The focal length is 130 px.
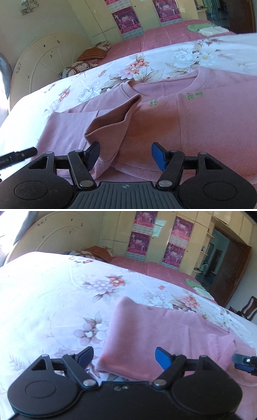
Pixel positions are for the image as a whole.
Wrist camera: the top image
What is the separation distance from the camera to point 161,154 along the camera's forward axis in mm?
95

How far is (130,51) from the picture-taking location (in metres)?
1.397

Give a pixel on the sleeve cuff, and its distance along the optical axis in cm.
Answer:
[106, 130], 14.7 cm

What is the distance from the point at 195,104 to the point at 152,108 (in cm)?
7.4

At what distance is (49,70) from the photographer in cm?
129.8

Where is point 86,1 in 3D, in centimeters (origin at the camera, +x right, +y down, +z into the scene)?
(-73.5, -186.3, 179.2)

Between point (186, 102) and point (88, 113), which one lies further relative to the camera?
point (88, 113)

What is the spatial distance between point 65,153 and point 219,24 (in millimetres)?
4206

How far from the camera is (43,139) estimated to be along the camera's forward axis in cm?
29.8

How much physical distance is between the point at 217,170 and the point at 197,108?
15.7 cm

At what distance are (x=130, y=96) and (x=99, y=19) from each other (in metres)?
2.411

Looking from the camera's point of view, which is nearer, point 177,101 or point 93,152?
point 93,152

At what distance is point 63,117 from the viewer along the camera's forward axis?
0.342 m

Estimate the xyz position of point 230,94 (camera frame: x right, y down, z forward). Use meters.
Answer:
(0.177, -0.020, 0.183)

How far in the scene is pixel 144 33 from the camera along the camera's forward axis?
1.618 meters

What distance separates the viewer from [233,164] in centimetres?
11.4

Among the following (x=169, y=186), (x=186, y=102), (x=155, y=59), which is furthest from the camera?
(x=155, y=59)

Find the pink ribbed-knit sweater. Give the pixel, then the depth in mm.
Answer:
(207, 125), 171 mm

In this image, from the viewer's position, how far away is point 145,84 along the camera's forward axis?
28.4 centimetres
